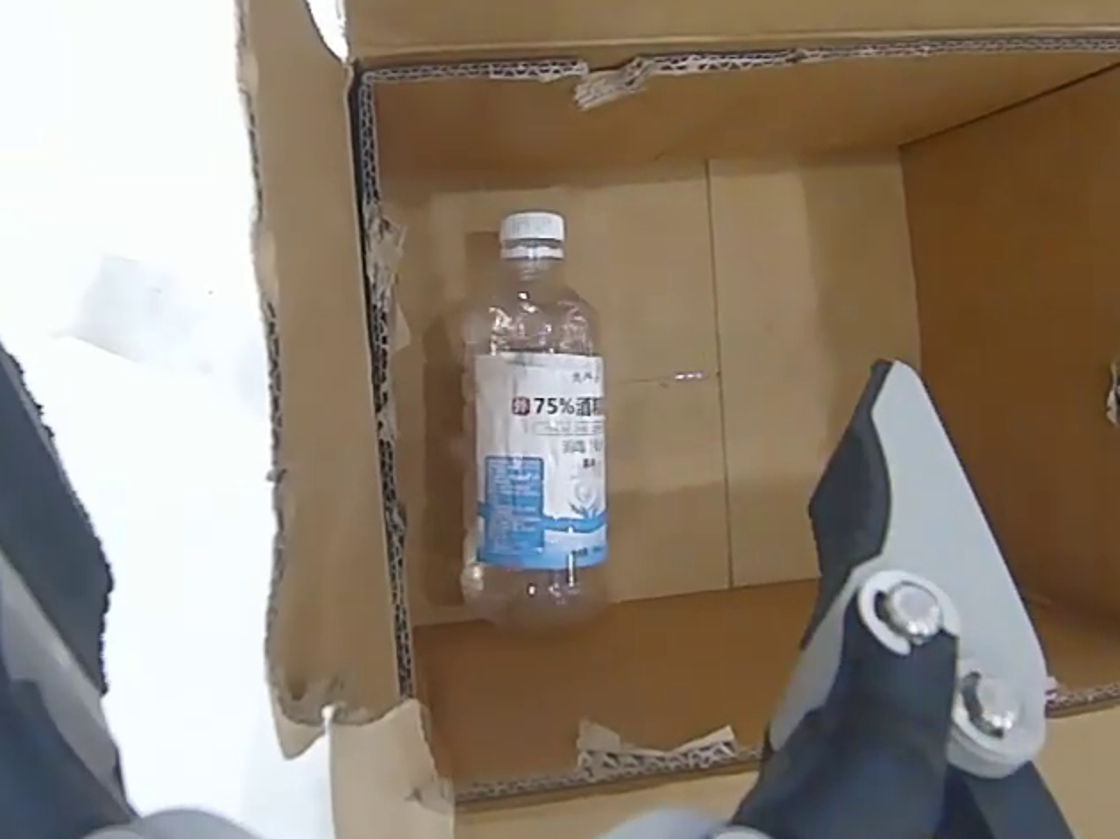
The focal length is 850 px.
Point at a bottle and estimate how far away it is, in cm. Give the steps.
Pixel: (534, 349)
Endpoints: (534, 212), (534, 624)
Span in pixels = 624 - 212 = 412 px
True span ~ 18.6 cm
Depth = focal length * true span / span in pixels = 850 * 18.6 / 412 = 38.4 cm
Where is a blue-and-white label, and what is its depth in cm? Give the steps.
Pixel: (543, 505)
Endpoints: (540, 354), (540, 569)
Span in pixels = 569 - 354 = 215 px
True span ~ 9.3 cm
Depth = focal length * true span / span in pixels = 850 * 9.3 / 215 = 36.8 cm
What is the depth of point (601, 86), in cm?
29.5
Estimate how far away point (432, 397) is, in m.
0.421
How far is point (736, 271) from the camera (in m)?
0.442
